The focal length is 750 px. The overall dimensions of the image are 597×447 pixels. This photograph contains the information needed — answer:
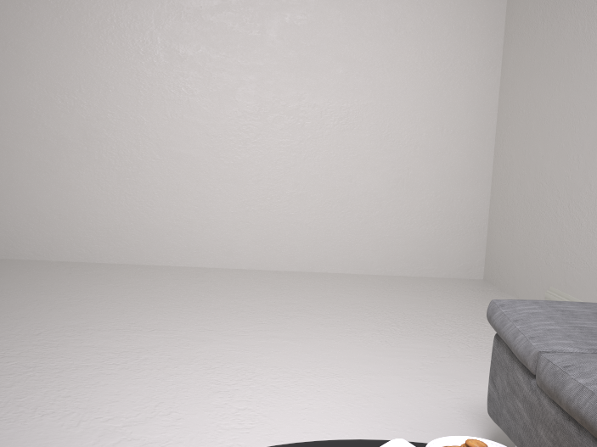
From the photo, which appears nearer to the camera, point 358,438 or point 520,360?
point 520,360

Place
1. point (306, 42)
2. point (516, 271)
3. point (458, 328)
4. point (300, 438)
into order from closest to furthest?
point (300, 438)
point (458, 328)
point (516, 271)
point (306, 42)

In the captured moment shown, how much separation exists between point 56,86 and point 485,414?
12.8ft

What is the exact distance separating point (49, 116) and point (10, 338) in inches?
91.8

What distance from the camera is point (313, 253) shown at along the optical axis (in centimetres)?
574

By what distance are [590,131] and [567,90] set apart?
1.44 feet

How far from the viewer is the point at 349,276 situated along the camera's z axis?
224 inches

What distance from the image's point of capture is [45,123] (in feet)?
17.9

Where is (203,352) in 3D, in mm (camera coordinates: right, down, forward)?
(-428, 585, 3502)

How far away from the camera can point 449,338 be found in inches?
158

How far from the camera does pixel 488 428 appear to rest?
2728mm

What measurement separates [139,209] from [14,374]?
2.61 meters

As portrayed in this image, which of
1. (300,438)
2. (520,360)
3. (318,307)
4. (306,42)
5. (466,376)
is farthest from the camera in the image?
(306,42)

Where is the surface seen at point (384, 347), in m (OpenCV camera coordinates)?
(0.43, 0.62, 3.75)

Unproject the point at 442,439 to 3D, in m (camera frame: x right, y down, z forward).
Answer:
(0.27, 0.40, 1.38)

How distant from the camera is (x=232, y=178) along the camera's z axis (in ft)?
18.4

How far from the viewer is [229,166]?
5609 mm

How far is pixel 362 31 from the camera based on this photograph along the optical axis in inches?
220

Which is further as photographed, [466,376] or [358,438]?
[466,376]

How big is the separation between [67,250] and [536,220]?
331 cm

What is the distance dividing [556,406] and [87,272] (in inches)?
151

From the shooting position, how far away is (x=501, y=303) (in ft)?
8.16

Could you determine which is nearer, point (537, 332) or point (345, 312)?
point (537, 332)
